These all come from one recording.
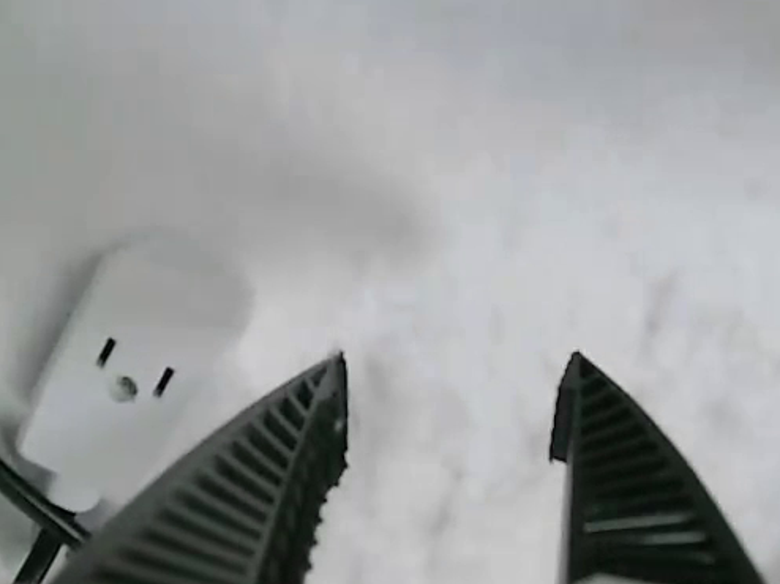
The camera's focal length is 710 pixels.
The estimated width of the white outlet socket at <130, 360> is 2.7 centimetres.
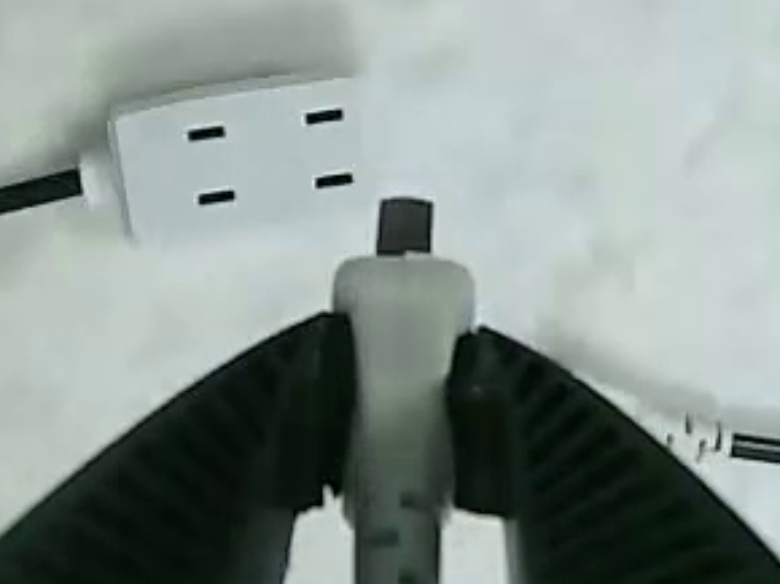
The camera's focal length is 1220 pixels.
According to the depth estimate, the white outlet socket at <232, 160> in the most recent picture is 24.5 centimetres from the camera.
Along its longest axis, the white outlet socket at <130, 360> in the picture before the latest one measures 5.7 centimetres.
